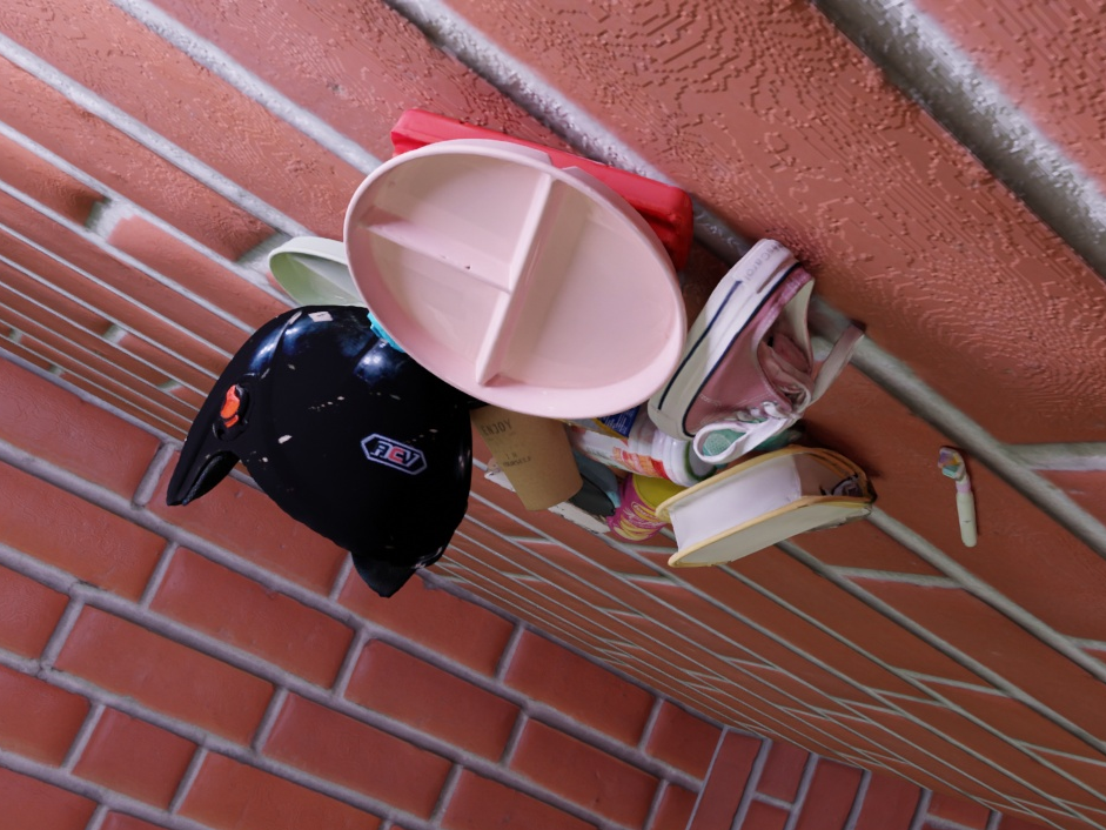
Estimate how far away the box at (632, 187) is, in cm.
70.8
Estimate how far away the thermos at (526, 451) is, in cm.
100.6
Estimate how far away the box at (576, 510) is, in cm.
130.0
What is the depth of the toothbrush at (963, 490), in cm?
87.9
